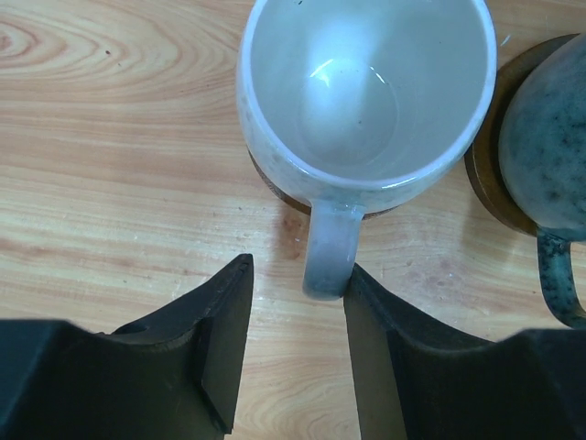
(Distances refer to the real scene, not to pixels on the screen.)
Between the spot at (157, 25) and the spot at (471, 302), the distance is 0.243 m.
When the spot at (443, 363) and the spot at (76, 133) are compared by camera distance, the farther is the spot at (76, 133).
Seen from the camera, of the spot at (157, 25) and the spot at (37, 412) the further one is the spot at (157, 25).
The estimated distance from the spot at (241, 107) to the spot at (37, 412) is 0.104 m.
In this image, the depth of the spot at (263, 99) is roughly 0.130 m.
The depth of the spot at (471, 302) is 0.210 m.
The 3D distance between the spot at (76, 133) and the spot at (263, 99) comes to 0.144 m.
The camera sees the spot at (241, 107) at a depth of 0.121 m.
